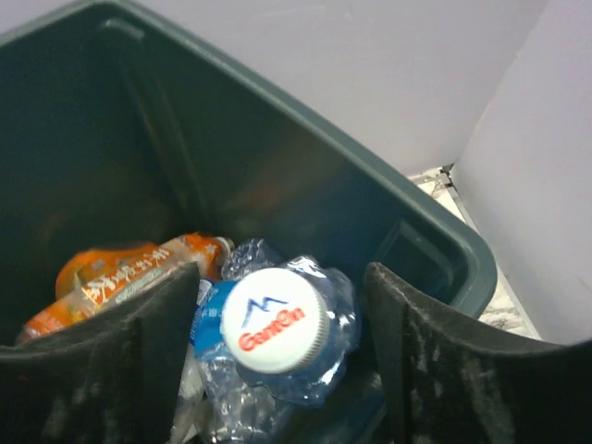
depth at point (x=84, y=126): 29.5 cm
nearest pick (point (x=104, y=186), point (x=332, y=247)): point (x=332, y=247)
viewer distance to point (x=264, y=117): 21.5 cm
